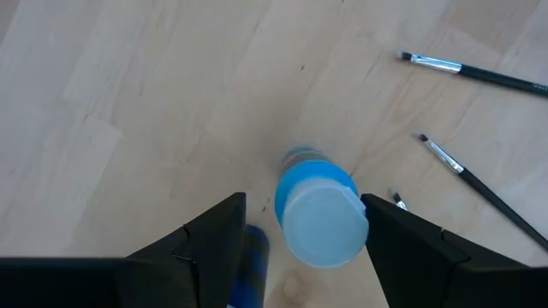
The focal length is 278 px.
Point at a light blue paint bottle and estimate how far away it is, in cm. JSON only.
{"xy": [319, 217], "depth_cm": 8.6}
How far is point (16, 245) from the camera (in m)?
0.196
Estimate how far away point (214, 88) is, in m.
0.179
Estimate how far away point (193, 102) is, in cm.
18.0
